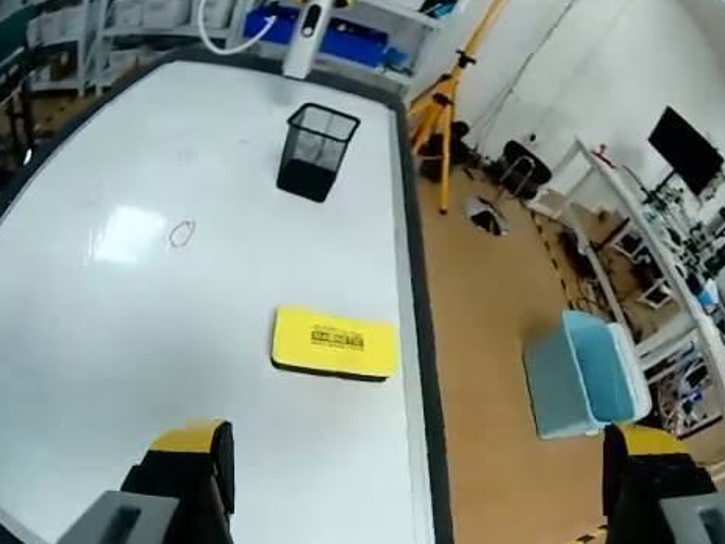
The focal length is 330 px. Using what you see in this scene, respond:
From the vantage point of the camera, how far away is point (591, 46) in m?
1.72

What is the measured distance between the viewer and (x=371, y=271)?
374mm

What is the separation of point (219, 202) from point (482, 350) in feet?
4.24

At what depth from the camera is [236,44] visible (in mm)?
1563

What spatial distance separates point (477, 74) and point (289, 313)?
258.1 cm

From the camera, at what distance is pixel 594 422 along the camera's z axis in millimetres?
883

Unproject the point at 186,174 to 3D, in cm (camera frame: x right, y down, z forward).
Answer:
(-23.7, -12.8, 37.9)

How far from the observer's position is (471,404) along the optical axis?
1.18 metres

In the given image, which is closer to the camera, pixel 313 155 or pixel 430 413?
pixel 430 413

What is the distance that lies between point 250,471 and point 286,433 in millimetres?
45

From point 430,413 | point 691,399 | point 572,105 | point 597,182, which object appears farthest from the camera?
point 597,182

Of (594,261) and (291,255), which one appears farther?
(594,261)

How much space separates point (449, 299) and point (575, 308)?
101.1 centimetres

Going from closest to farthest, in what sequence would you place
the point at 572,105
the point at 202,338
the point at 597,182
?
1. the point at 202,338
2. the point at 572,105
3. the point at 597,182

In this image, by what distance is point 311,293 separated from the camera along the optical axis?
1.085 ft

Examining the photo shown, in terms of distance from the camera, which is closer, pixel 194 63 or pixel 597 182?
pixel 194 63

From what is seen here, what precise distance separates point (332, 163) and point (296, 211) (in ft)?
0.24

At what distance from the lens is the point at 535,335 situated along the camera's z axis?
1.52m

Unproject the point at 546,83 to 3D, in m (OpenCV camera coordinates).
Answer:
(1.428, -1.594, 2.078)

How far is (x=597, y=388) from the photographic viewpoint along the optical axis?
117.1 centimetres

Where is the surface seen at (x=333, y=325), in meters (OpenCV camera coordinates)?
(-0.026, 0.046, 0.284)

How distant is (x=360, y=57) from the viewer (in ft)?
5.30

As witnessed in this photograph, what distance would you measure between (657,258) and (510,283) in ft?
2.80
